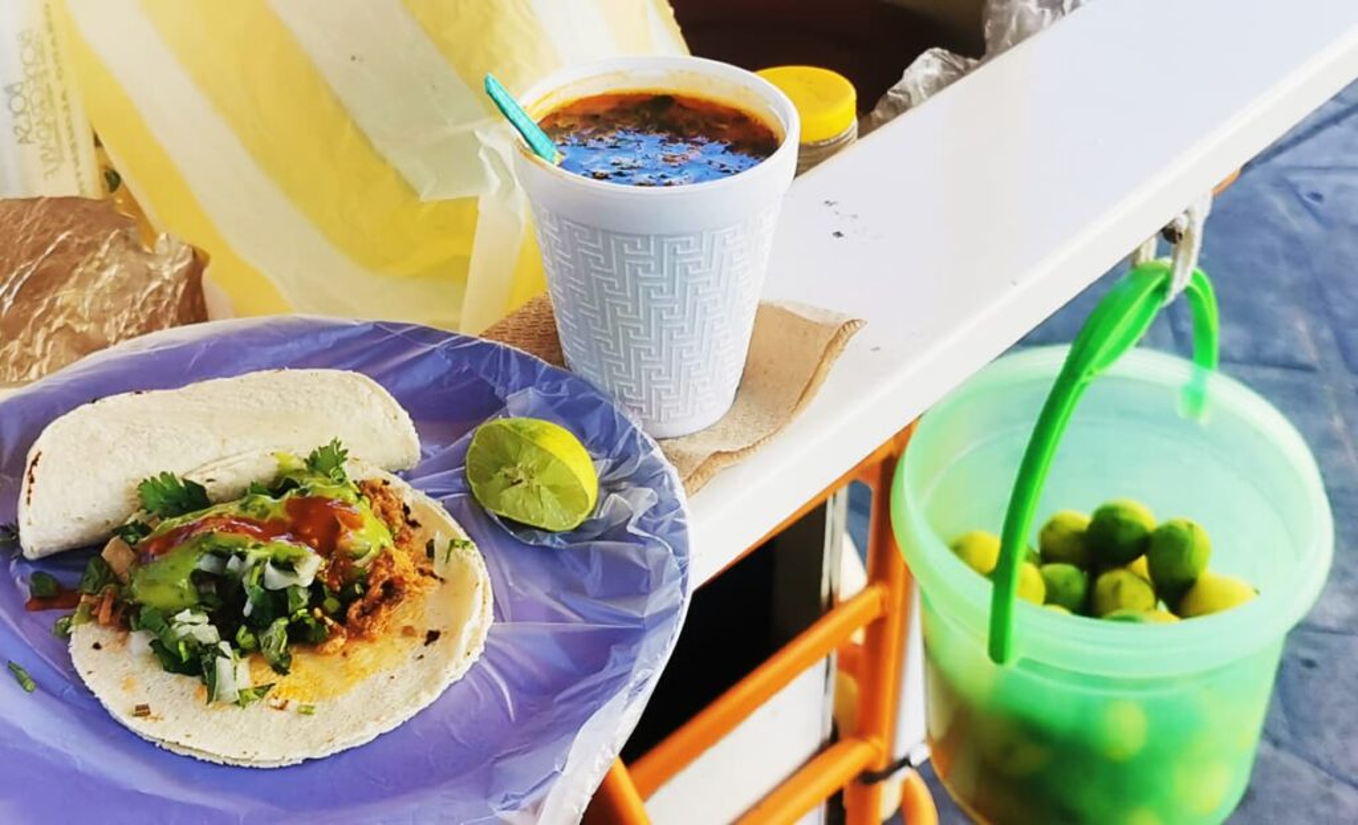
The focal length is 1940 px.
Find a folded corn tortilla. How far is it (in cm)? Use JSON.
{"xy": [316, 677], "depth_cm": 55.9}
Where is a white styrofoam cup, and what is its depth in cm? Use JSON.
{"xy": [659, 251], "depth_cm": 58.5}
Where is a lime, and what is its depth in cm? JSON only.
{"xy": [532, 474], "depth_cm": 58.9}
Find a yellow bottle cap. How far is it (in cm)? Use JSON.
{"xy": [816, 100], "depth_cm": 77.6}
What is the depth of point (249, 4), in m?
0.735
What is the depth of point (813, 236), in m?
0.718
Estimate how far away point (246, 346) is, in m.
0.649
